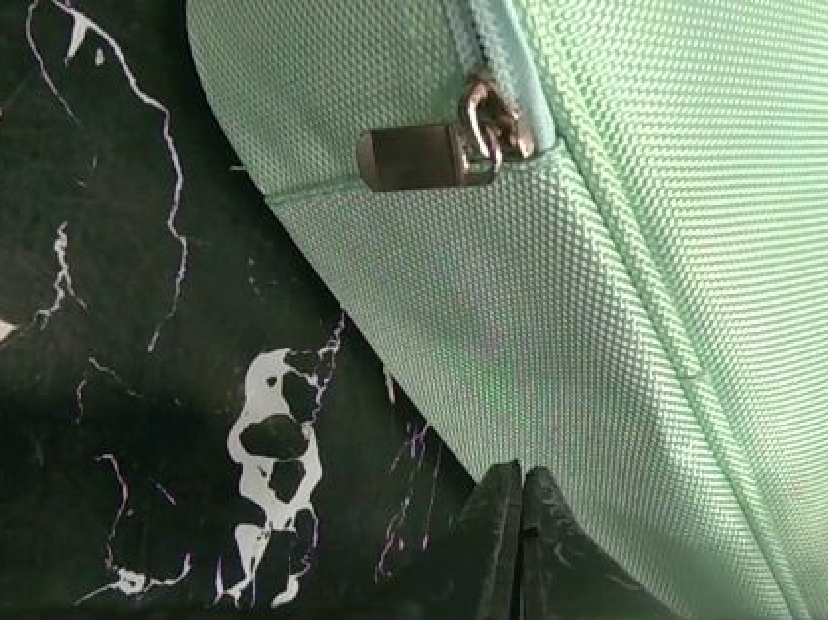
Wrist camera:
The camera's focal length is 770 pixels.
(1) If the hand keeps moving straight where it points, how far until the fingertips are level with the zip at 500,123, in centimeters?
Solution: 2.1 cm
